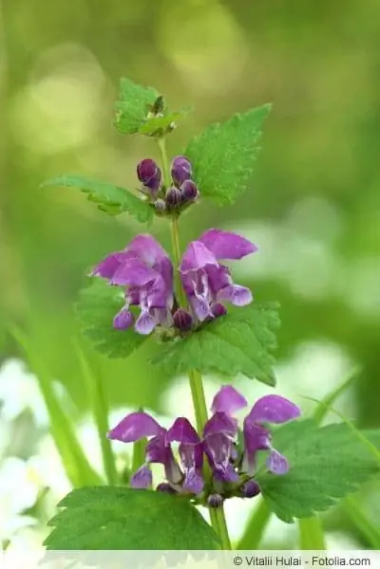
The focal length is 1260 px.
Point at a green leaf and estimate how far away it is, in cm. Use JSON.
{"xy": [127, 523], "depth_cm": 27.1}
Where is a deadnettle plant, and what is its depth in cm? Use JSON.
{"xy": [191, 349], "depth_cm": 26.3}
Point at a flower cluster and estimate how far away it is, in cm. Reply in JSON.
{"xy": [211, 448], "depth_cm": 28.0}
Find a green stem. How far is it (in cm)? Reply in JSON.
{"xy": [195, 375], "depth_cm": 28.6}
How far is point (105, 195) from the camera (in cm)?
26.3
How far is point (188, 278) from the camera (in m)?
0.275
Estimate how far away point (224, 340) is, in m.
0.260
